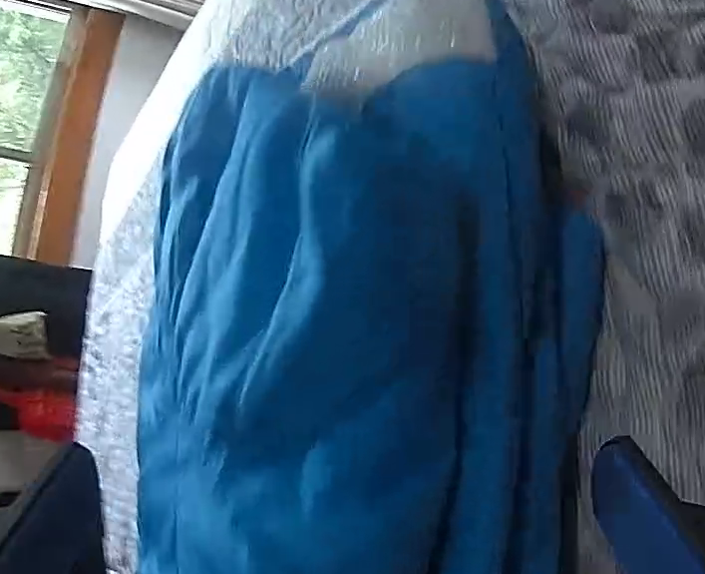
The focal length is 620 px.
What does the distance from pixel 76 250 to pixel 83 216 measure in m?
0.131

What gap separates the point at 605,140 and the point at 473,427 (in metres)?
0.090

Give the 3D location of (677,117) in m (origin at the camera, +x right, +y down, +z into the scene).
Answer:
(0.087, -0.045, 0.143)

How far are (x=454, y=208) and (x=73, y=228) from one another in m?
2.137

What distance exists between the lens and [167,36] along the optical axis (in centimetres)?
237.0

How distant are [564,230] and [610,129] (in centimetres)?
3.3

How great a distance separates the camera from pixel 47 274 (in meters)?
1.590

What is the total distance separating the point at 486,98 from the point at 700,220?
0.068 meters

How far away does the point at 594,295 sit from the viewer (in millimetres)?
160

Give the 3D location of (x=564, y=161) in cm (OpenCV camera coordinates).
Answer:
(6.6, -3.8, 17.8)

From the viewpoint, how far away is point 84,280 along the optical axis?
65.25 inches

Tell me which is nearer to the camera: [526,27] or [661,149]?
[661,149]

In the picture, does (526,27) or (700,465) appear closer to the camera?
(700,465)

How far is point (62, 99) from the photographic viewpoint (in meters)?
2.133

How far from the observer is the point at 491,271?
0.512 ft

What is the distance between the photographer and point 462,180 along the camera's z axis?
0.162 meters

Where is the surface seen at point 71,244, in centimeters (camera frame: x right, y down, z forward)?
(-99.9, -14.7, 201.1)

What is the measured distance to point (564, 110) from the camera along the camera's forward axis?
180 millimetres

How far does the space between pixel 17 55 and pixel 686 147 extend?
2622mm

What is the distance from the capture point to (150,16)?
2.233m
